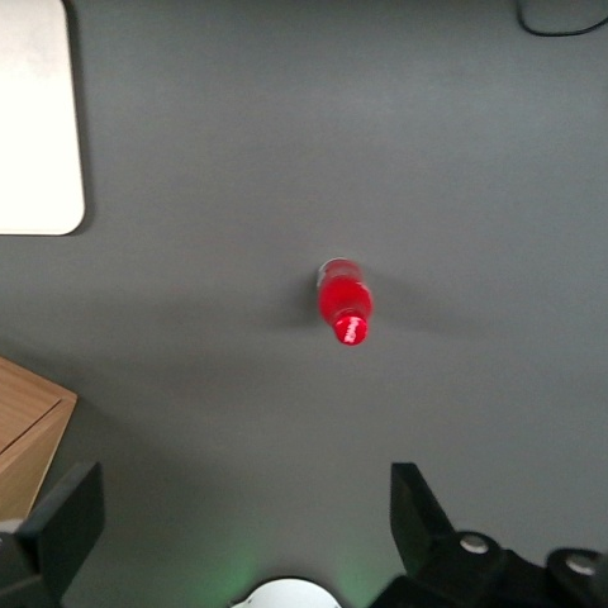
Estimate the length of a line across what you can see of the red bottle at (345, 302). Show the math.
Real size ≈ 5.1 cm
Endpoints: (318, 302), (371, 302)
Size in pixels = 371 − 318 = 53 px
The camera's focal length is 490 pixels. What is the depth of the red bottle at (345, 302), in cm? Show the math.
Depth = focal length × real size ÷ size in pixels = 490 × 5.1 ÷ 53 = 47.2 cm
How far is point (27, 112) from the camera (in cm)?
55.6
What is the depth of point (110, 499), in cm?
69.7
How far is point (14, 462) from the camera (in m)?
0.513
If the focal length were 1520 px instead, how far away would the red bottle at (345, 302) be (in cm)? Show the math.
Depth = focal length × real size ÷ size in pixels = 1520 × 5.1 ÷ 53 = 146.3 cm
